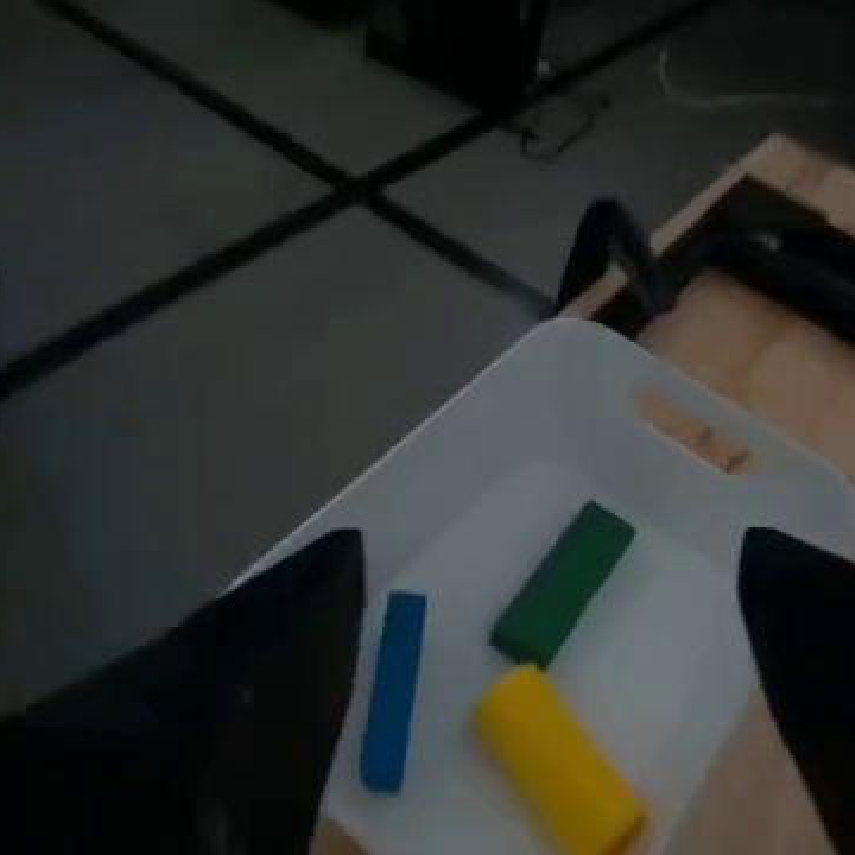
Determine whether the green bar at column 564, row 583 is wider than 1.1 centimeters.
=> yep
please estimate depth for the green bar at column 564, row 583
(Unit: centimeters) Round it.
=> 31 centimeters
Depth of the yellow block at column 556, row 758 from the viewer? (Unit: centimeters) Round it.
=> 25 centimeters
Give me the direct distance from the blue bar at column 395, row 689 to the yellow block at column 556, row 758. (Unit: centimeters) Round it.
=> 6 centimeters
